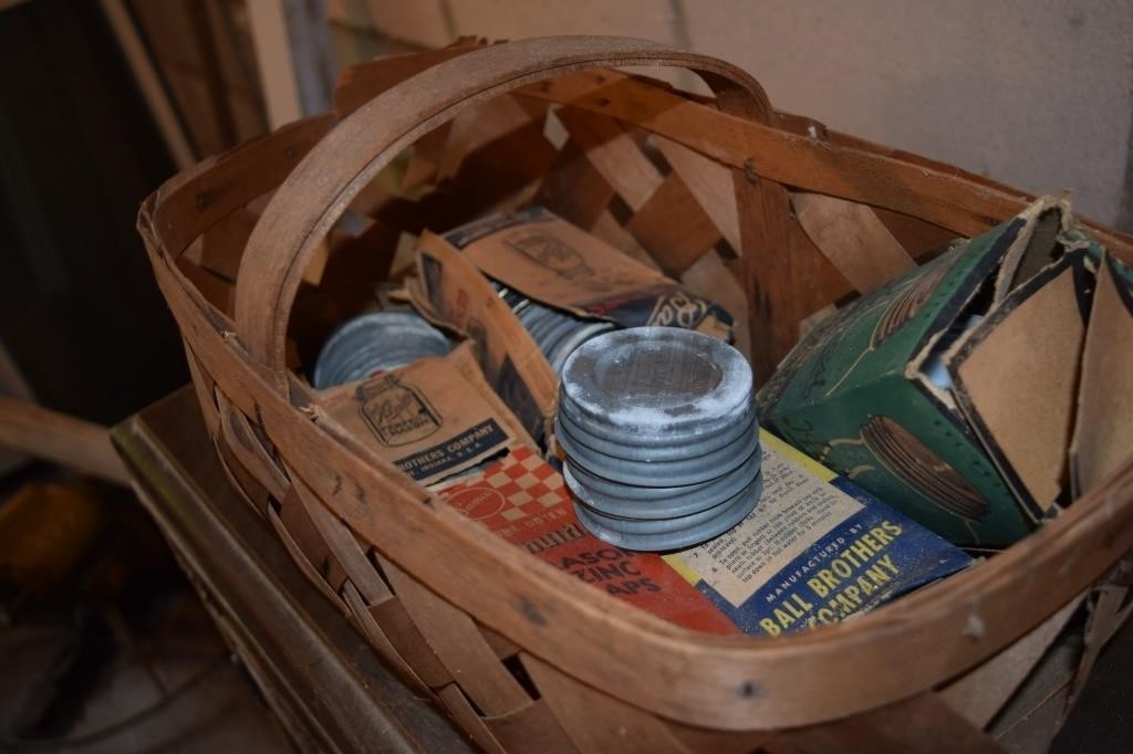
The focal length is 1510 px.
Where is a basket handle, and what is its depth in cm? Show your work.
Location: (398, 132)
Edges: (240, 263), (729, 63)
Size in pixels = √((729 − 240)² + (263 − 63)²) = 528 px
Physical size ≈ 21.1 cm
Distance from the camera = focal length × physical size / size in pixels = 1510 × 21.1 / 528 = 60.3 cm
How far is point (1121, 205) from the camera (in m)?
0.716
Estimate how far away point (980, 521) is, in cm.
60.1
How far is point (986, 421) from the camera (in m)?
0.565
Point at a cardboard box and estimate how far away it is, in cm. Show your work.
Location: (953, 380)
Edges: (854, 479), (1095, 244)
Size in pixels = √((1095 − 854)² + (479 − 244)²) = 337 px
Physical size ≈ 13.1 cm
Distance from the camera = focal length × physical size / size in pixels = 1510 × 13.1 / 337 = 58.7 cm
